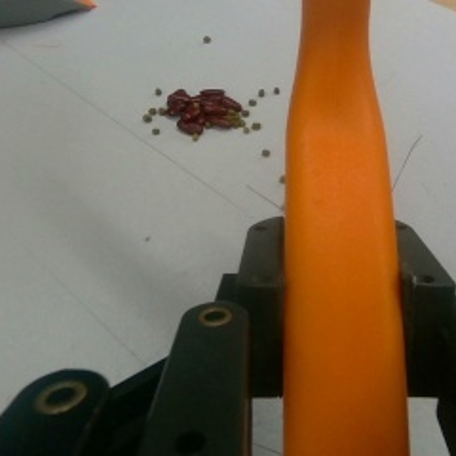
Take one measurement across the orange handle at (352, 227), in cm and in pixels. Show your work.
Real size ≈ 2.3 cm
Opposite edges: (285, 229), (394, 226)
Apparent size = sqrt((394 - 285)^2 + (229 - 226)^2) = 109 px
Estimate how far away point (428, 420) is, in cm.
18.1
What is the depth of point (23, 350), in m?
0.183
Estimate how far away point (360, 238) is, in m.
0.085
